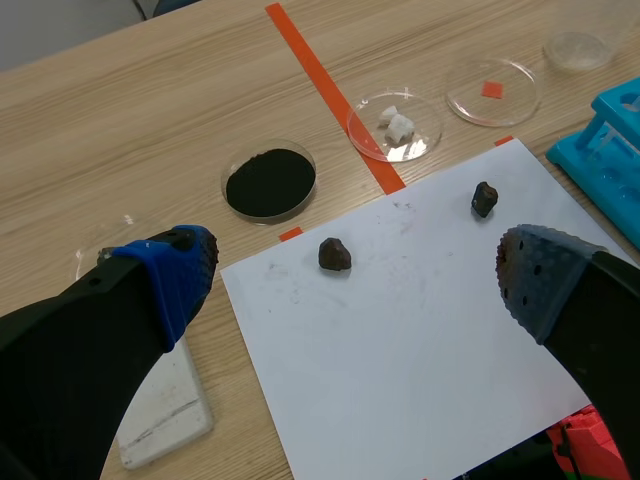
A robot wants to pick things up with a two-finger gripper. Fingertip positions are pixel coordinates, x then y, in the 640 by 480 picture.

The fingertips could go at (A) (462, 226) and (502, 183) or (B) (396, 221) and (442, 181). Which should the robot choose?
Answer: A

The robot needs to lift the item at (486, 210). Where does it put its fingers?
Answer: [[458, 195], [506, 214]]

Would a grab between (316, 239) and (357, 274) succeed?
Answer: Yes

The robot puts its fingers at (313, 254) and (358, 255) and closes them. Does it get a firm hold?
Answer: Yes

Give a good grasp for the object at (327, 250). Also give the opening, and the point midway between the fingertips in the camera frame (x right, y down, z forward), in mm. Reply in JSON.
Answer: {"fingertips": [[306, 261], [363, 253]], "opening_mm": 47, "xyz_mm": [10, 9, 326]}

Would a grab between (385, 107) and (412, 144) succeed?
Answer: Yes

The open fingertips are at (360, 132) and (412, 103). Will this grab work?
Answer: Yes

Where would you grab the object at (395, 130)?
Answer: [[376, 141], [412, 116]]

